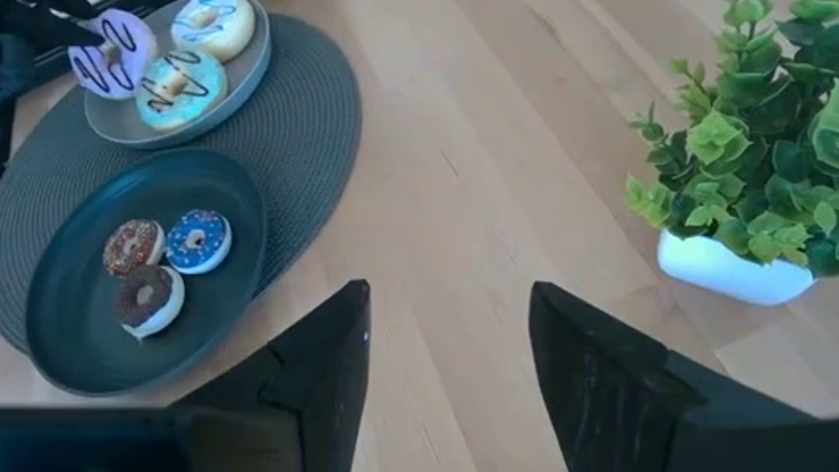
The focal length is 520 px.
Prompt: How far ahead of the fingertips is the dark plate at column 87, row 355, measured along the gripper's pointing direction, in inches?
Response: approximately 8.0 in

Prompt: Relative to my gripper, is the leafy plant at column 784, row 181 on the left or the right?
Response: right

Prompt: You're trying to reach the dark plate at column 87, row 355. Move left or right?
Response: left

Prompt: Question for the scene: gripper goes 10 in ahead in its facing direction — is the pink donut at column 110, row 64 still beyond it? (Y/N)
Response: Y

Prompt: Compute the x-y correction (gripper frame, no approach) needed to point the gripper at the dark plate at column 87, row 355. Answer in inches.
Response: 9.1 in left / 6.0 in down

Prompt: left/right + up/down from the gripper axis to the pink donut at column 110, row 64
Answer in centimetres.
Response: 26.0 cm left / 3.4 cm up

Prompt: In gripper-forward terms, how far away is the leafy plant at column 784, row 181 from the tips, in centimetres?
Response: approximately 9.0 cm

